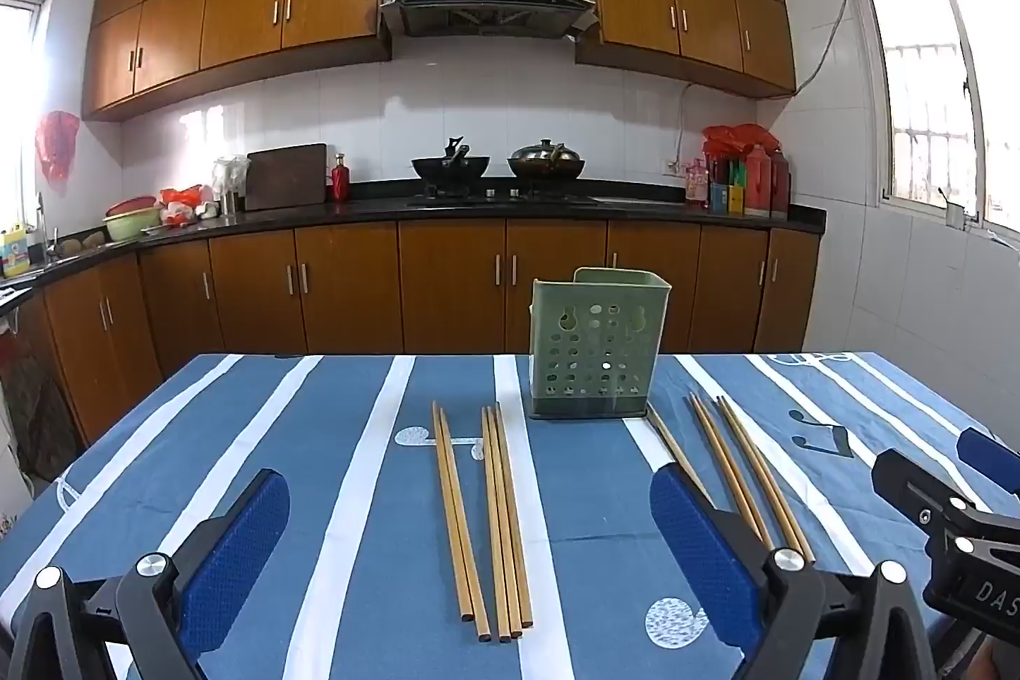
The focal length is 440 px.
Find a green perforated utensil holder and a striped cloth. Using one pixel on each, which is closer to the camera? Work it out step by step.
Green perforated utensil holder: at (598, 324), depth ~ 39.7 cm
Striped cloth: at (351, 671), depth ~ 18.0 cm
Depths: 18.0 < 39.7
Closer to the camera: striped cloth
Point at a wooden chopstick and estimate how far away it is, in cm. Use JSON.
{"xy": [505, 455], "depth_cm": 37.5}
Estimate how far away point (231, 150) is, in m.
1.800
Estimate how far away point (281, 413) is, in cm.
44.1
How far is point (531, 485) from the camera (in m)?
0.339
